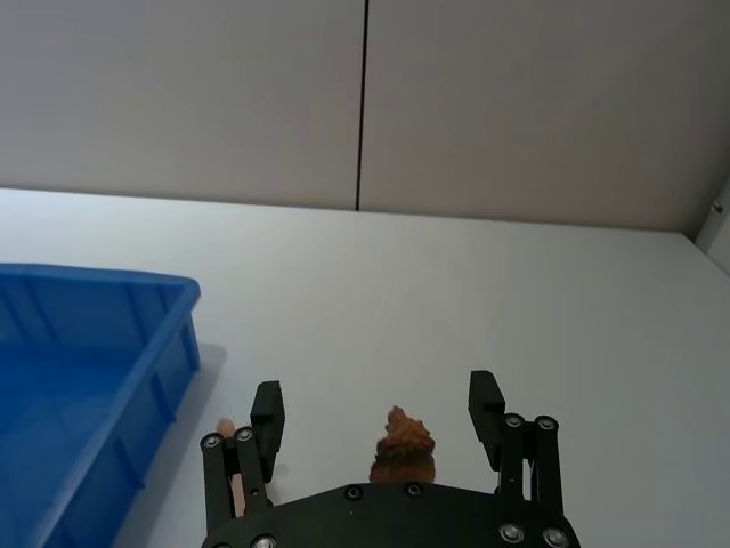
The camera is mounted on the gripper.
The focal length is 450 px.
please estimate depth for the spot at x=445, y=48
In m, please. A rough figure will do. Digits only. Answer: 0.46
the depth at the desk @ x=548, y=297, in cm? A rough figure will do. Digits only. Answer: 44
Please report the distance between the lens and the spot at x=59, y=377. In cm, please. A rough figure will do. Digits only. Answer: 33
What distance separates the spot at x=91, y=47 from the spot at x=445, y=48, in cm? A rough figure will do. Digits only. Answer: 38
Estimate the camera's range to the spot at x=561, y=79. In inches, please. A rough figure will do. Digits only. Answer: 18
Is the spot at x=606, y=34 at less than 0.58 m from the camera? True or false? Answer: True
